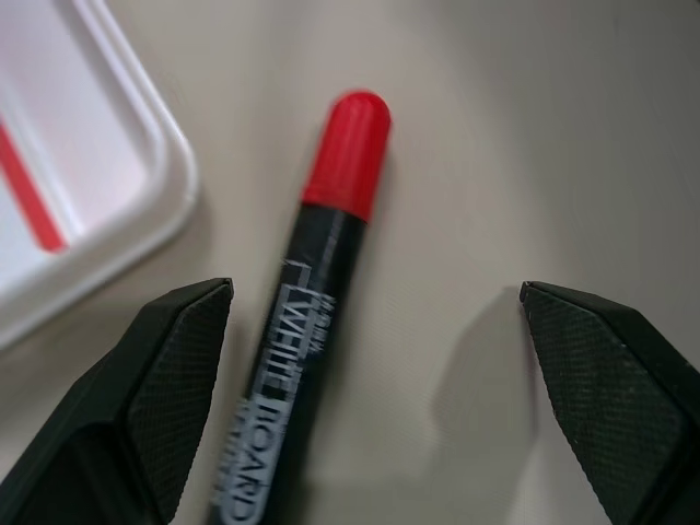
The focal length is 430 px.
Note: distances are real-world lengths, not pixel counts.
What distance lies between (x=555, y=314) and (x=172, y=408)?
0.073 metres

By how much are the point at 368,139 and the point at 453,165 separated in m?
0.026

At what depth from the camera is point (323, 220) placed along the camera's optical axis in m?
0.095

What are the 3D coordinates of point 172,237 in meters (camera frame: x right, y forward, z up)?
(-0.044, 0.106, 0.006)

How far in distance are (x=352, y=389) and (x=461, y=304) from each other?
0.033 m

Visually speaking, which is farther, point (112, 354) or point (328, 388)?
point (328, 388)

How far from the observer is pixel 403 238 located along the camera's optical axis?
109 millimetres

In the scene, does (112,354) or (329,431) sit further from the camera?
(329,431)

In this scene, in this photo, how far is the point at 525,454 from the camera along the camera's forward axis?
97 millimetres

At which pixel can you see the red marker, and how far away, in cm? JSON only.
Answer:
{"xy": [312, 317], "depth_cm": 9.2}

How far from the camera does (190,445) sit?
3.01 inches

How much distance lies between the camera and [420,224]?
0.359 ft

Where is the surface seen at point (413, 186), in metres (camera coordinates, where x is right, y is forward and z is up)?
(0.016, 0.111, 0.020)

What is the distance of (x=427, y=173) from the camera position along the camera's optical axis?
11.2 cm

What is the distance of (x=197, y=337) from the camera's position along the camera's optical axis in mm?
78

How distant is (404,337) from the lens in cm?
10.4
